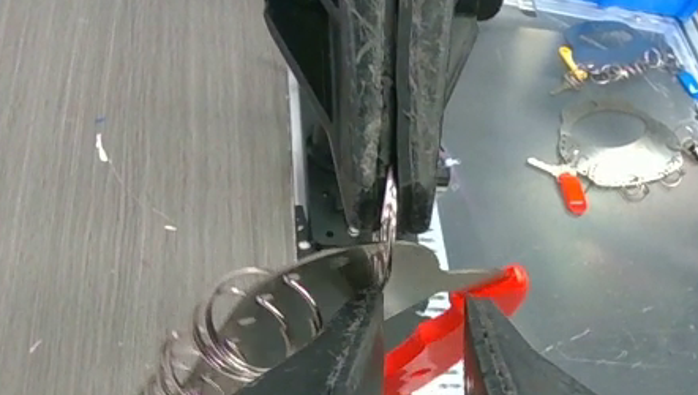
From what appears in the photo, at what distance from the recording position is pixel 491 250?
60.0cm

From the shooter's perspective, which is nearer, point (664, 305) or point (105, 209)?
point (105, 209)

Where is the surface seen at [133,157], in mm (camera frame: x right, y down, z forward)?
(-169, -32, 568)

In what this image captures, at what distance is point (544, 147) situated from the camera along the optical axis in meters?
0.690

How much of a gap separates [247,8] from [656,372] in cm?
51.8

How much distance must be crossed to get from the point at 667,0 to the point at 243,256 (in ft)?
2.224

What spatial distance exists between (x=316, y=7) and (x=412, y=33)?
0.191 ft

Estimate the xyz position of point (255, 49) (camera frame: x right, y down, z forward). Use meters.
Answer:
(-0.086, -0.140, 0.671)

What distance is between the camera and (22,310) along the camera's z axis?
1.575 ft

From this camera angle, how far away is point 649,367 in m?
0.566

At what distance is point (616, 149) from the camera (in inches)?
28.07

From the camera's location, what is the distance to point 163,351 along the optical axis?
18.89 inches

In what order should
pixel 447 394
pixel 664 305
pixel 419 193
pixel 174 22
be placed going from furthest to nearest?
pixel 174 22
pixel 664 305
pixel 447 394
pixel 419 193

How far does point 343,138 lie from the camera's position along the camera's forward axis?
0.124m

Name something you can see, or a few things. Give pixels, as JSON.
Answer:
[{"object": "keyring", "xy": [236, 334]}]

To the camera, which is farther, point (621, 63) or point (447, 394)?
point (621, 63)

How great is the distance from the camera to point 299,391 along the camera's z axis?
0.293 ft

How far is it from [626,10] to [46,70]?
27.25 inches
